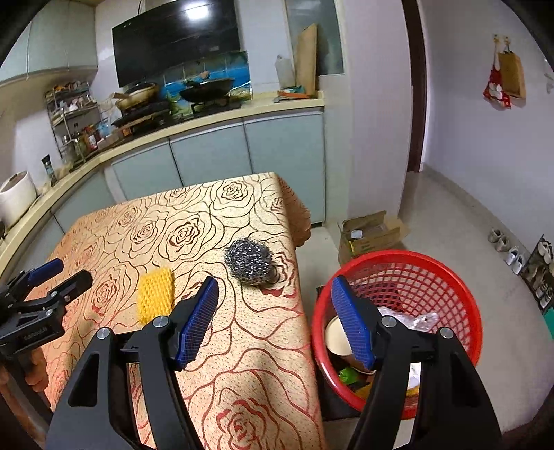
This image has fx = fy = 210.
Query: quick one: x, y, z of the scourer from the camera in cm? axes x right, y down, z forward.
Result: [-2.7, 3.5, 21.2]
